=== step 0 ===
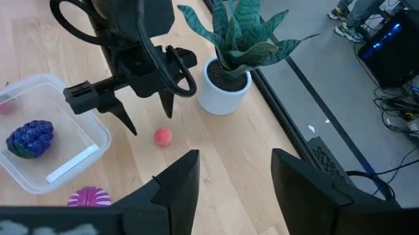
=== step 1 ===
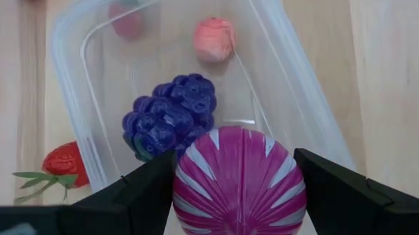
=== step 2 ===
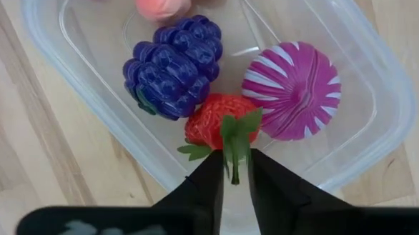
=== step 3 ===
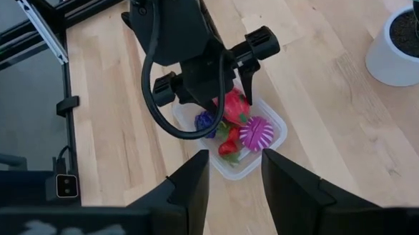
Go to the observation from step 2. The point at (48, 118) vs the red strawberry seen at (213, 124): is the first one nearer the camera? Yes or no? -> No
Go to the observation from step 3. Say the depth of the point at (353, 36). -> 0.40 m
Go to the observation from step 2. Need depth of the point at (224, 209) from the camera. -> 0.18 m
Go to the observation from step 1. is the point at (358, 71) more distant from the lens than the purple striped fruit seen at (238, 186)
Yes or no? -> Yes
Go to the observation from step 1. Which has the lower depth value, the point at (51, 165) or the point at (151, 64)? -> The point at (51, 165)
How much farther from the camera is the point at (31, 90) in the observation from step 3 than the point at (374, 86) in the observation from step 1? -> 0.42 m
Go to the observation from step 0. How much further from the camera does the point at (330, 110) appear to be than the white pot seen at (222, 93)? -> 1.36 m
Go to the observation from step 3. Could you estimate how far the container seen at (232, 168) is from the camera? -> 0.38 m
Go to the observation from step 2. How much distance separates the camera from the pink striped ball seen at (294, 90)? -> 0.11 m
